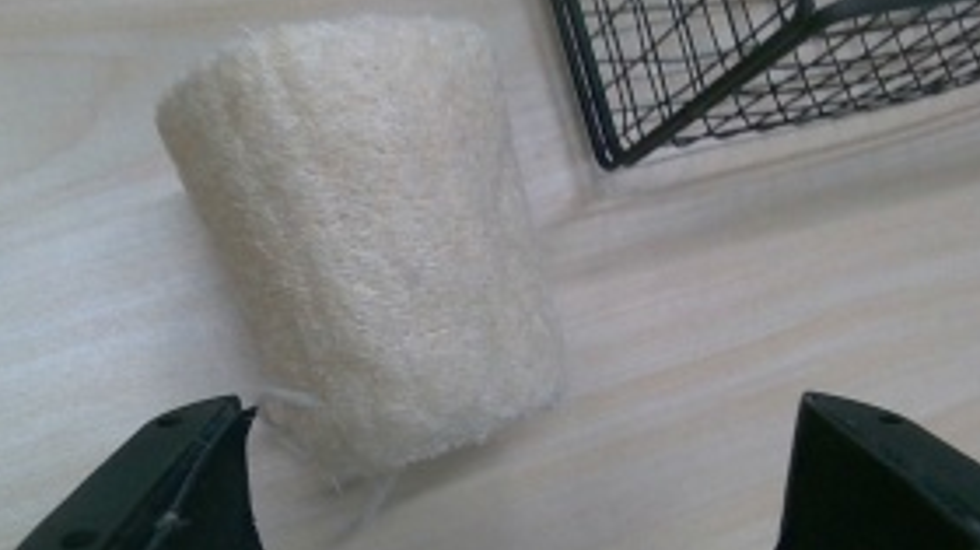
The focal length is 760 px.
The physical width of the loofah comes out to 0.05 meters.
